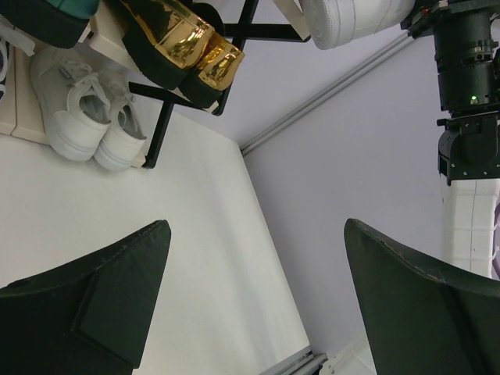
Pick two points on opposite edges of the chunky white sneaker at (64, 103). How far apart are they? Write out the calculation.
Real span ≈ 9.8 cm
Opposite edges: (41, 110), (104, 93)
Span in the image = √((104 − 41)² + (110 − 93)²) = 65 px
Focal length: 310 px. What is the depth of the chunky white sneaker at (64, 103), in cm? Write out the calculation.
Distance from the camera = focal length × real span / span in the image = 310 × 9.8 / 65 = 46.7 cm
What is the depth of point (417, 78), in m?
0.874
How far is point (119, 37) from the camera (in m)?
0.394
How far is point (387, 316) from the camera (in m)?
0.099
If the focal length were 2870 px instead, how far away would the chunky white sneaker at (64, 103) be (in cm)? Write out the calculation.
Distance from the camera = focal length × real span / span in the image = 2870 × 9.8 / 65 = 432.7 cm
